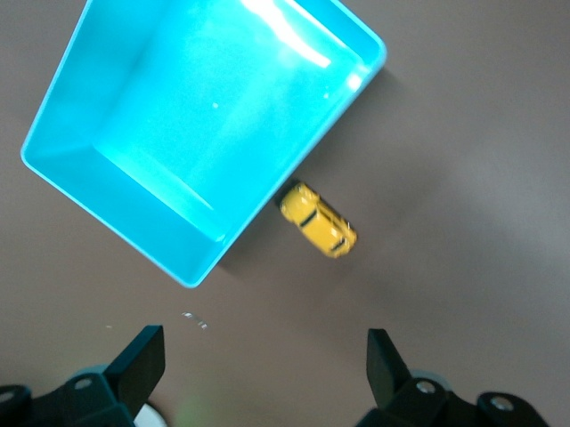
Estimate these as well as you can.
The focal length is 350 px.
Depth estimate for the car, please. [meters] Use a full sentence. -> The car is at a depth of 0.420 meters.
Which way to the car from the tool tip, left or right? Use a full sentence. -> To line up with the car, the gripper must shift right.
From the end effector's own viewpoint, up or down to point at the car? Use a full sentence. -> To point right at the car, the image-frame shift for the gripper is up.
